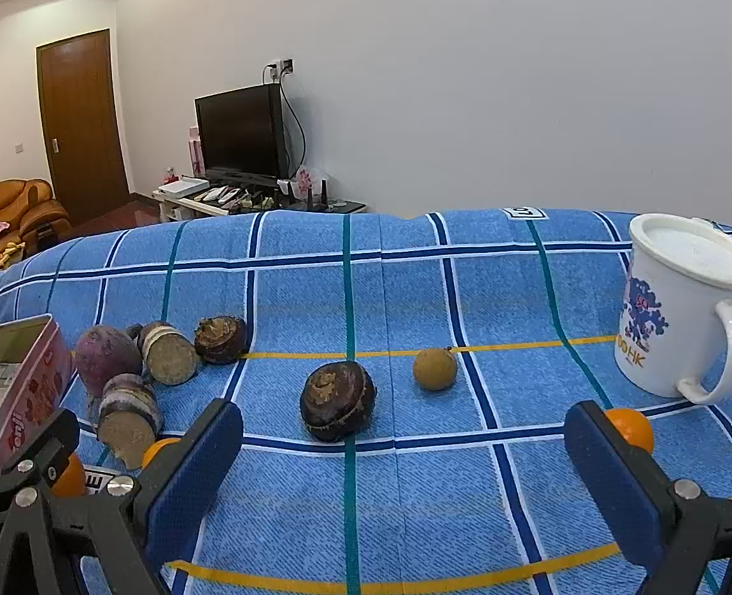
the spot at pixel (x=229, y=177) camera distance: 1.974 meters
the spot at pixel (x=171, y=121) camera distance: 2.559 meters
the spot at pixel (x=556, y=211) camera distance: 0.315 meters
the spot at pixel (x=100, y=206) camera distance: 3.551 meters
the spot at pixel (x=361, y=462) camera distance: 0.192 meters
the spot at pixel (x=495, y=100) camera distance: 1.075 meters
